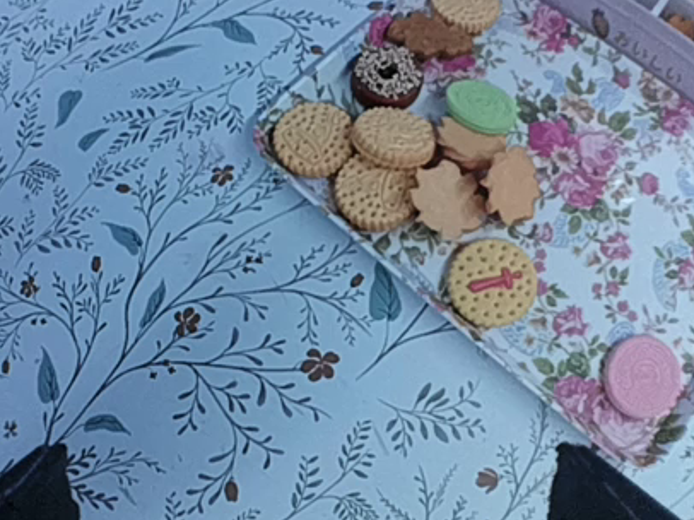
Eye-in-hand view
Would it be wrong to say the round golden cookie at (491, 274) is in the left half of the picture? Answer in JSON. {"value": "yes"}
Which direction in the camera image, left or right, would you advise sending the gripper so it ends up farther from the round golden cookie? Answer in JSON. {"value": "left"}
